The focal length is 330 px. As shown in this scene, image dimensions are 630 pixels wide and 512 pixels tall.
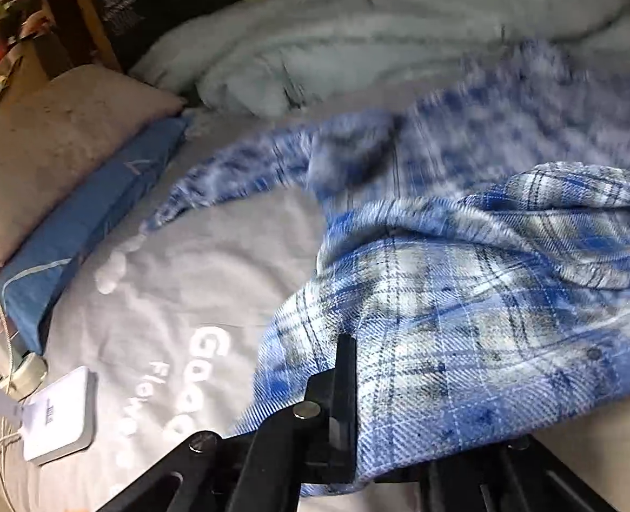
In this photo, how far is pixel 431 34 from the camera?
0.518 m

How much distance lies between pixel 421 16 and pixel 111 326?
2.349ft

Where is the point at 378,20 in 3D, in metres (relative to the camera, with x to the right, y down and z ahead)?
(0.110, -0.460, 0.527)

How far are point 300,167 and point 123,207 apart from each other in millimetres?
429

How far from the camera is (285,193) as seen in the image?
0.385 metres

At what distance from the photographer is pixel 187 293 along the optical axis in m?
0.307

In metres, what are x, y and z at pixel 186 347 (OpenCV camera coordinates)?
(-0.105, 0.073, 0.252)

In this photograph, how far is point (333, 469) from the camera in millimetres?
68

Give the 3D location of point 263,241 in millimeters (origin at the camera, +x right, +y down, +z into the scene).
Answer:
(-51, -14, 325)

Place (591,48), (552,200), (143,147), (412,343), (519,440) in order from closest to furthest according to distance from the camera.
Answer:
1. (519,440)
2. (412,343)
3. (552,200)
4. (591,48)
5. (143,147)

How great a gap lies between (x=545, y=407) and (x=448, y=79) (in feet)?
1.915

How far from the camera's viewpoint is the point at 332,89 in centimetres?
61.9

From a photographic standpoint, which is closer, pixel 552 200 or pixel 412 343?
pixel 412 343

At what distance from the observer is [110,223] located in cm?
58.0

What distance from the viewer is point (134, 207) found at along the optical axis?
62.4cm

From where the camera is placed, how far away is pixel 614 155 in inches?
8.47

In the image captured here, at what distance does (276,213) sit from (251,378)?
19.2cm

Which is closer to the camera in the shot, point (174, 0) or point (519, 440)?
point (519, 440)

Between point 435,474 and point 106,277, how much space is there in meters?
0.488

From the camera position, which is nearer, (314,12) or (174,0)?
(314,12)

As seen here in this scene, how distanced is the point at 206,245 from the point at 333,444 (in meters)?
0.320

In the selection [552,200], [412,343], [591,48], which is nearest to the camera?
[412,343]

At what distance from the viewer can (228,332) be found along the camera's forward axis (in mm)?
248
